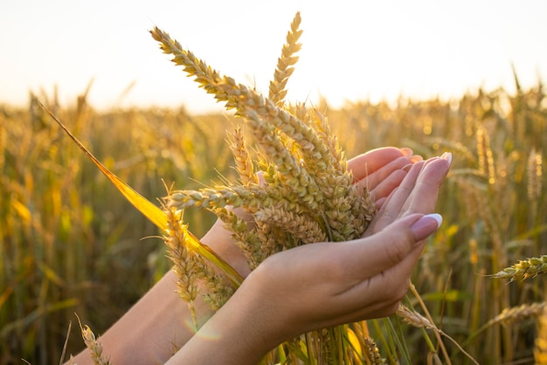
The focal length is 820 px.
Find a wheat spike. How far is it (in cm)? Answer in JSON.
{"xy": [182, 259], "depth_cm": 52.5}
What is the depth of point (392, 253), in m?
0.488
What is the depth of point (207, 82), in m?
0.461
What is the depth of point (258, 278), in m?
0.522
